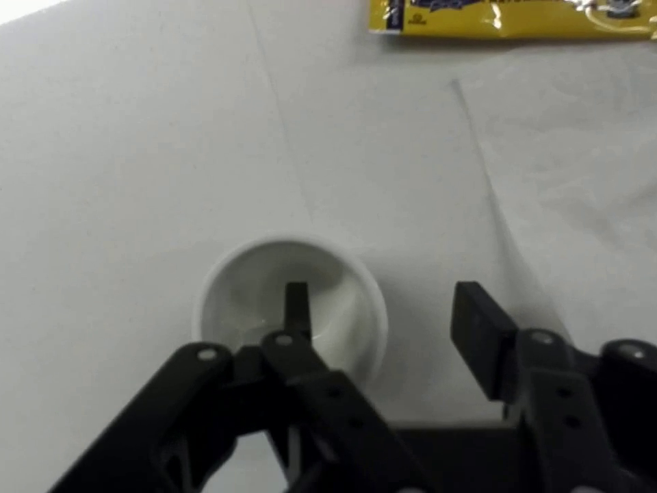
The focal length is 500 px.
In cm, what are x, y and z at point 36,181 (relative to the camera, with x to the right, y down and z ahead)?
(-12.3, -2.8, 20.4)

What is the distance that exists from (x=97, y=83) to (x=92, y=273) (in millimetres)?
79

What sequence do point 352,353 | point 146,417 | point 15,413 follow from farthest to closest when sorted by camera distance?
point 15,413 > point 352,353 > point 146,417

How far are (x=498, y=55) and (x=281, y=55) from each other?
0.269 feet

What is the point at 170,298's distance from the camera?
208mm

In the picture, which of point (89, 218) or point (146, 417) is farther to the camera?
point (89, 218)

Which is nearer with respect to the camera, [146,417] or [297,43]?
[146,417]

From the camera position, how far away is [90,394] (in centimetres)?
21.3

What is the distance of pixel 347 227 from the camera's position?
203mm

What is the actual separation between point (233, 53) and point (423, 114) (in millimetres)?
78

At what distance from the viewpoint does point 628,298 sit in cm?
20.2

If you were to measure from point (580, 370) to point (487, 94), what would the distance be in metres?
0.114

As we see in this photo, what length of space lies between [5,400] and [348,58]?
209 mm

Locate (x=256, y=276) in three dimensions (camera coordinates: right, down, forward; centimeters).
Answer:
(-2.8, 1.2, 19.6)

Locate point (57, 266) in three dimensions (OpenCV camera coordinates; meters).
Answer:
(-0.116, 0.008, 0.207)

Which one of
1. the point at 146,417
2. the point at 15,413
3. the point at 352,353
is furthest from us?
the point at 15,413

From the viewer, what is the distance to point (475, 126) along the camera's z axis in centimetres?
19.7

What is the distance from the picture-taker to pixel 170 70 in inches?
7.78

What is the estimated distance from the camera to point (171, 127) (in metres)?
0.200

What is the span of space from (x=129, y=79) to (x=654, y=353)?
0.196 meters

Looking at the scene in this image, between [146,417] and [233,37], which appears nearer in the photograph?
[146,417]

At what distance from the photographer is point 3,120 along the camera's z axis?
20.2cm

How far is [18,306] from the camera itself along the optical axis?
21.0cm
